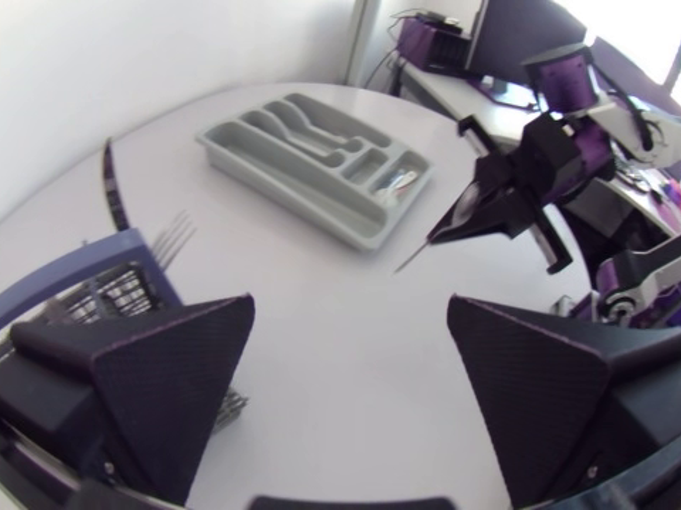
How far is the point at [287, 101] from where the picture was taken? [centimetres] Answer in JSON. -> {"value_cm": 63.3}
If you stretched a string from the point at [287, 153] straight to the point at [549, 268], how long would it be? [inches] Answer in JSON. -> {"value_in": 16.6}
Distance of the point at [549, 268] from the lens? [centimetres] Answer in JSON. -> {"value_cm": 23.3}
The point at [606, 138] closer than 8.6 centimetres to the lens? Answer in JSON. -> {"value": false}
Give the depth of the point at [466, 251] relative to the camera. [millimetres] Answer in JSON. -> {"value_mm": 497}
